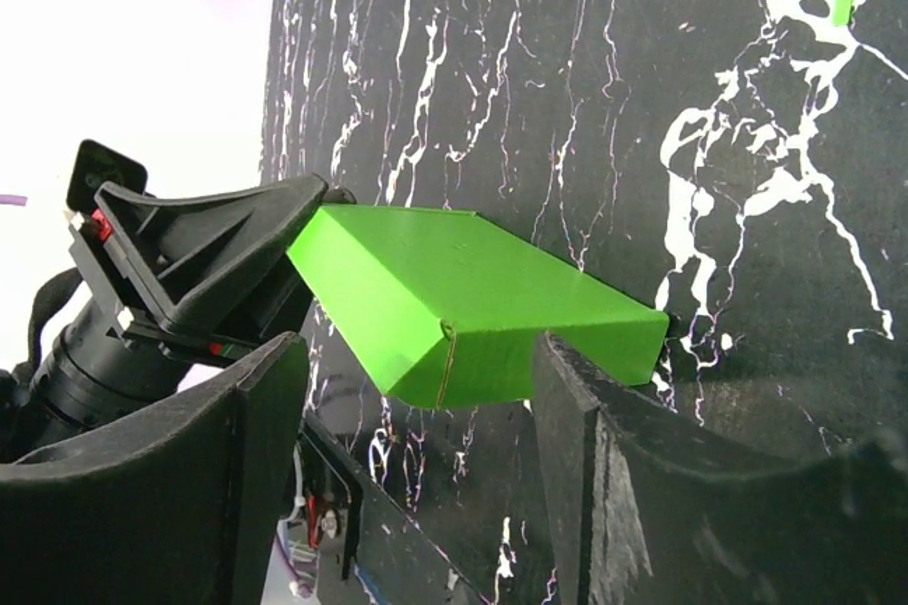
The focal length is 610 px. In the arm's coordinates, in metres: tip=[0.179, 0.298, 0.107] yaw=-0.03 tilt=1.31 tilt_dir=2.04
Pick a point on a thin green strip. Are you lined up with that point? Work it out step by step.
Thin green strip: at (840, 9)
Where the gripper would land if lowered straight down: (479, 347)
Error right in the picture ≈ 0.059 m
Error up in the picture ≈ 0.086 m
Picture right, in the arm's axes = (cos(yaw), sin(yaw)) = (cos(-0.03), sin(-0.03)) = (1.000, -0.030)
Picture up, in the arm's axes = (-sin(yaw), cos(yaw)) = (0.030, 1.000)
Move = error right · picture right + error up · picture up = 0.059 · (1.000, -0.030) + 0.086 · (0.030, 1.000) = (0.062, 0.084) m
Target = tip + move = (0.179, 0.298) + (0.062, 0.084) = (0.241, 0.382) m
Length of the move = √(0.062² + 0.084²) = 0.104 m
Lined up (within 0.02 m)? 0.104 ≥ 0.02, so no
